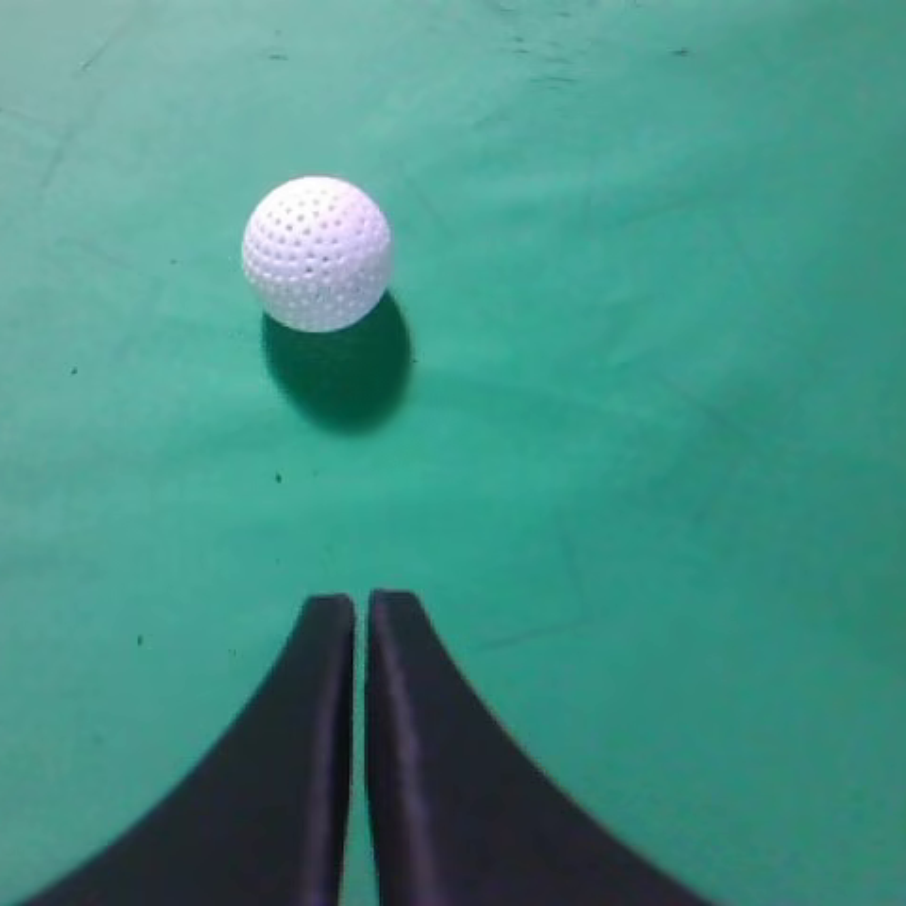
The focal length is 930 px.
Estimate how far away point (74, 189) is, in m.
0.277
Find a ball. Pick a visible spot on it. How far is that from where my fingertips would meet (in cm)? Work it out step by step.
Where the fingertips would meet: at (366, 665), depth ≈ 12.0 cm
Ball: at (318, 236), depth ≈ 23.1 cm
Ahead = object depth − fingertip depth = 23.1 − 12.0 = 11.1 cm
Right of the fingertips ≈ -1.0 cm
Down from the fingertips ≈ -7.8 cm
Distance = √(ahead² + right² + down²) = √(11.1² + (-1.0)² + (-7.8)²) = 13.6 cm
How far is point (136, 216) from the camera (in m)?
0.275
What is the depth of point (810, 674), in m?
0.239
